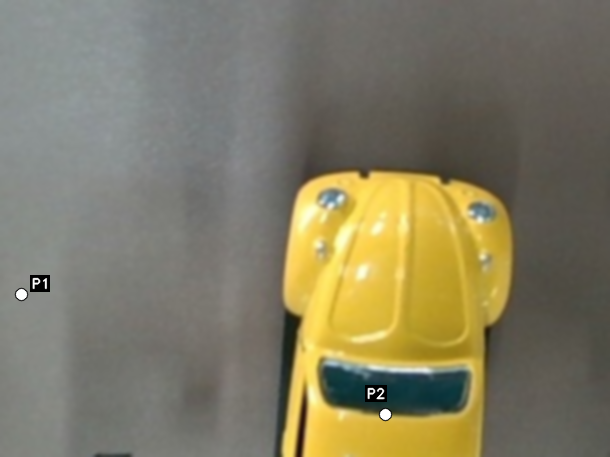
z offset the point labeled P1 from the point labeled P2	1.5in
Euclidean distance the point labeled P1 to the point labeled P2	3.5in
